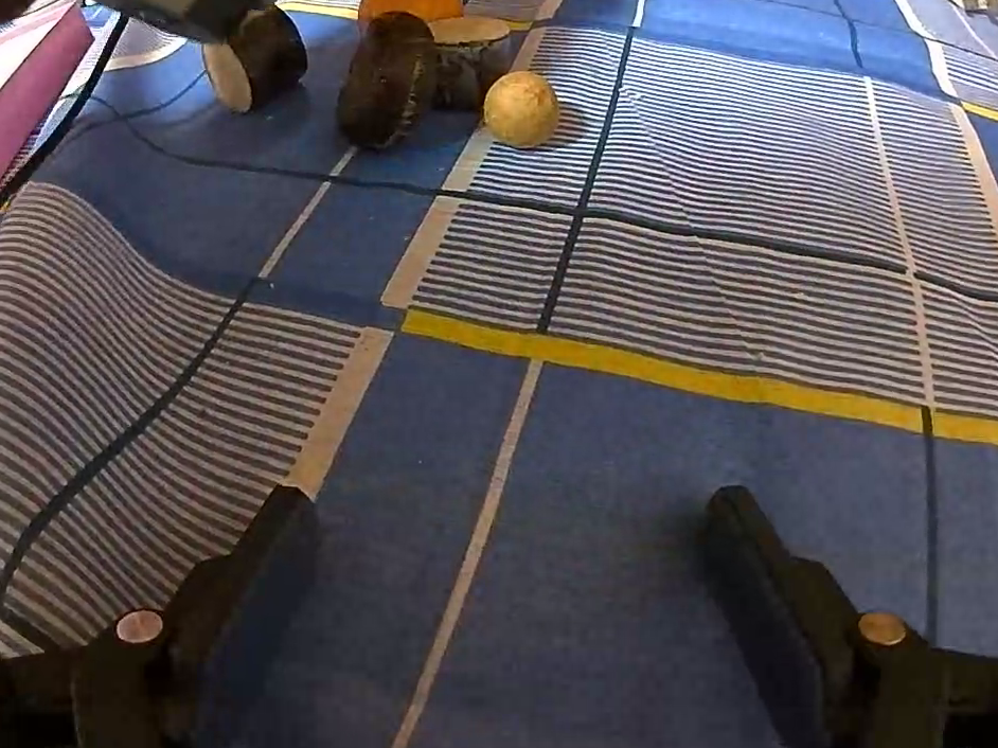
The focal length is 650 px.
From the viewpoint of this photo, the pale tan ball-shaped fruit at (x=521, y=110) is 0.180 meters away.
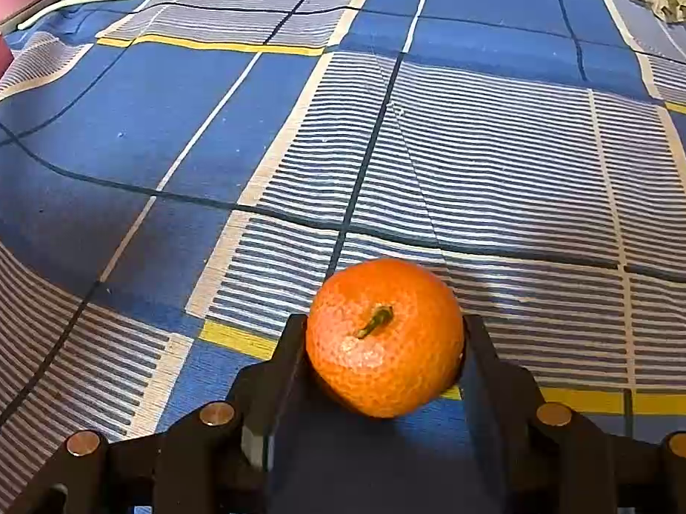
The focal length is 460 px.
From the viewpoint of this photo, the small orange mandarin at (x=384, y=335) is 0.093 meters away.
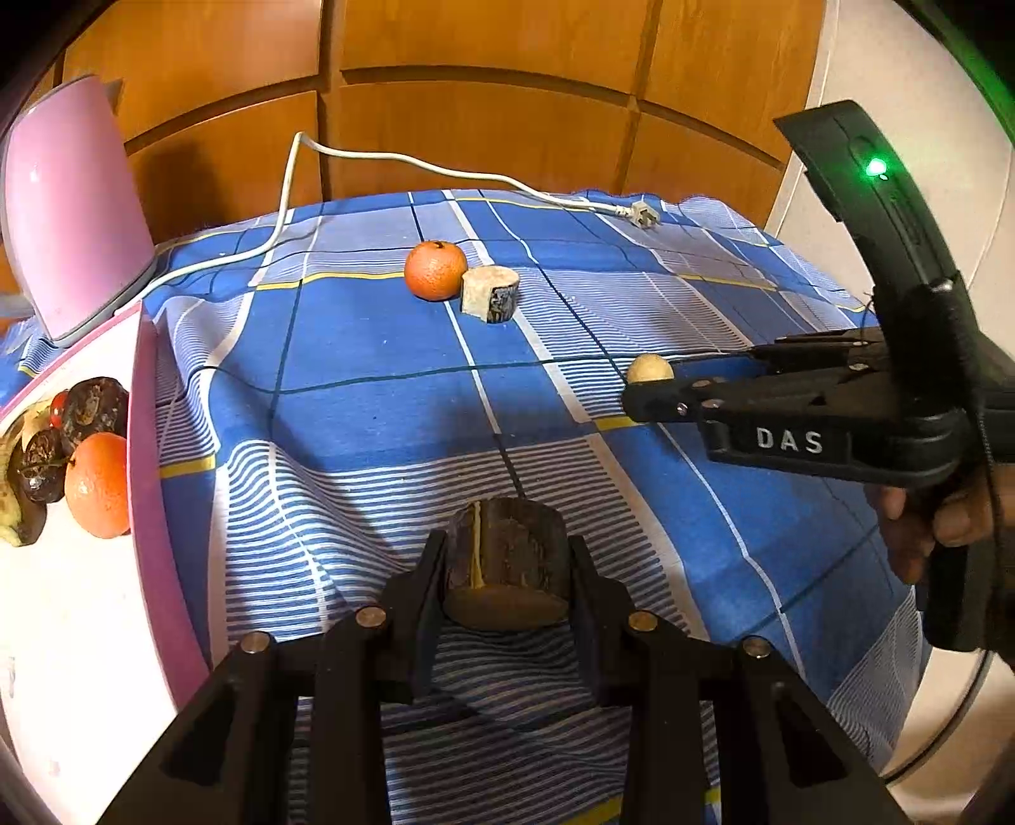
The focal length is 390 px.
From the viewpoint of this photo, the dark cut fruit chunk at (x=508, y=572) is 0.086 meters away.
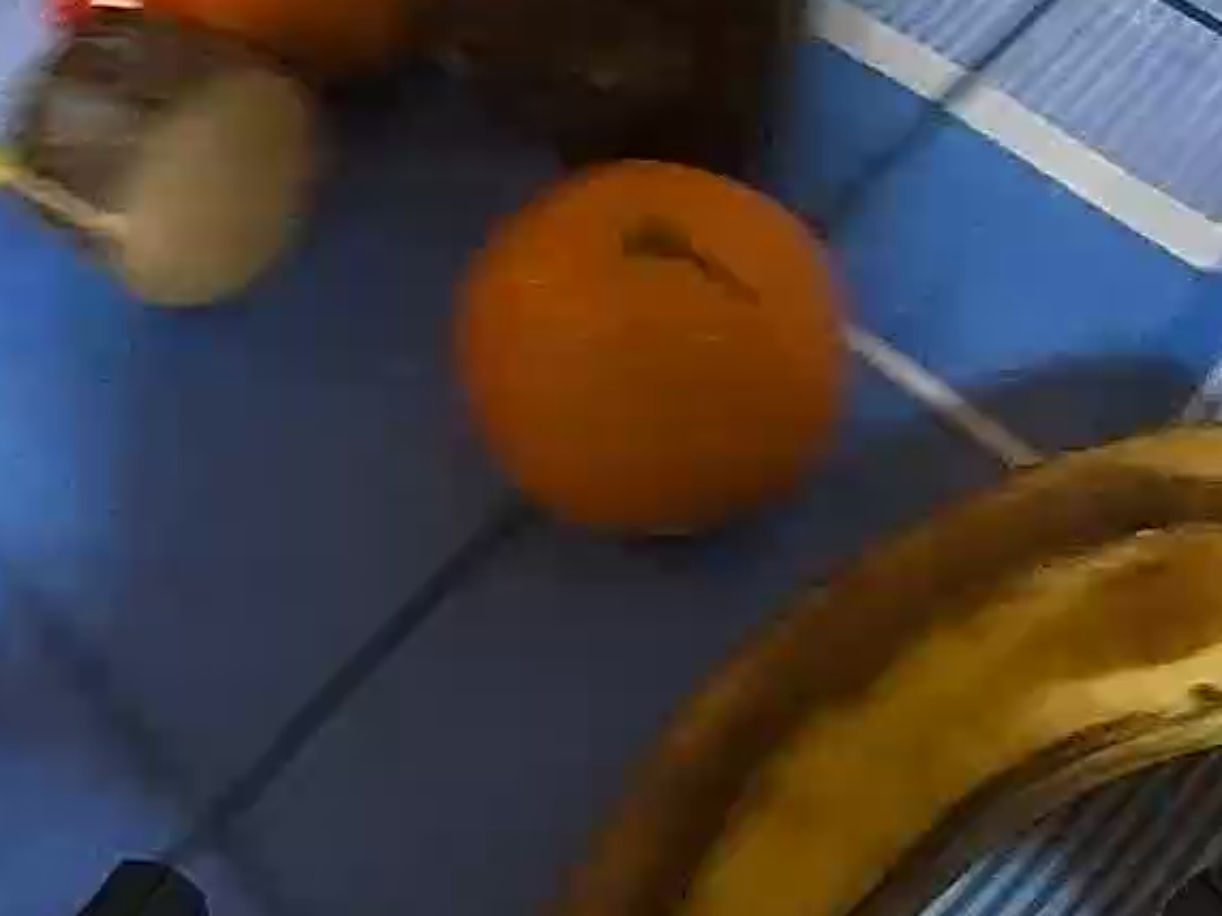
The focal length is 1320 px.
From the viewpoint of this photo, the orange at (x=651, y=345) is 0.125 meters away.
